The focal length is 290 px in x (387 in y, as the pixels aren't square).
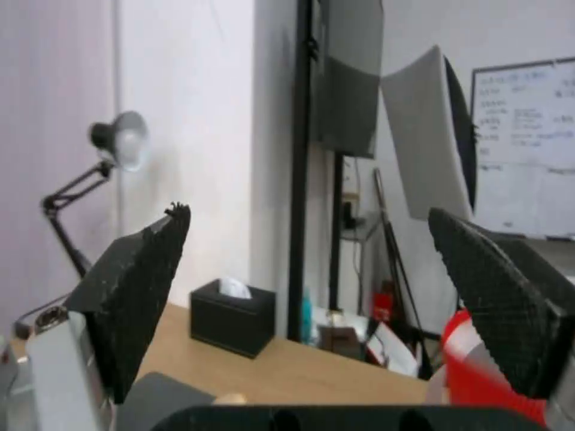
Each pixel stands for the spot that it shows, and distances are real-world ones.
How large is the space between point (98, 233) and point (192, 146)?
45.7cm

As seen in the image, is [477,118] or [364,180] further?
[364,180]

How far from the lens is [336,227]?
140.4cm

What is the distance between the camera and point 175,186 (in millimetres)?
936

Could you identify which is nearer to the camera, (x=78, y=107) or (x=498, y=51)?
(x=78, y=107)

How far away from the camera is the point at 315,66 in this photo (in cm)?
81.3

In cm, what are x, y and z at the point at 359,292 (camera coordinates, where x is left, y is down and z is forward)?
(-45.7, 37.9, 188.5)

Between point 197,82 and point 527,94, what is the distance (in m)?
2.54

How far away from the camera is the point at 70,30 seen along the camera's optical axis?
1.04 metres

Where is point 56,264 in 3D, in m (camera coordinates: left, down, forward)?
(0.925, 0.152, 1.158)

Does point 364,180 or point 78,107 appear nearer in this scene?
point 78,107

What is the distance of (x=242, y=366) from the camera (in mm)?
686

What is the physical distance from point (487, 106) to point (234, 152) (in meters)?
2.37

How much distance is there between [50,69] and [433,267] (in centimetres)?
287.0

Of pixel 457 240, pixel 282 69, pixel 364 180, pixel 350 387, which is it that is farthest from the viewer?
pixel 364 180

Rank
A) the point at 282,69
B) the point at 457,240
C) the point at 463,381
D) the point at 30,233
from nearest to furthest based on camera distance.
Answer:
the point at 457,240, the point at 463,381, the point at 282,69, the point at 30,233

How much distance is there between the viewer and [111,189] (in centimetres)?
99.8

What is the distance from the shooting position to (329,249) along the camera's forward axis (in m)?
1.52

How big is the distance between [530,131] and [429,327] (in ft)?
4.88

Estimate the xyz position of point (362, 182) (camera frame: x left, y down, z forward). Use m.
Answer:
(-0.722, -0.232, 2.841)

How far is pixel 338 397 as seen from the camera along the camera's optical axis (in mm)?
604

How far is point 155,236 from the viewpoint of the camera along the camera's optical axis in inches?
3.78

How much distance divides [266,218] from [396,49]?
2423mm
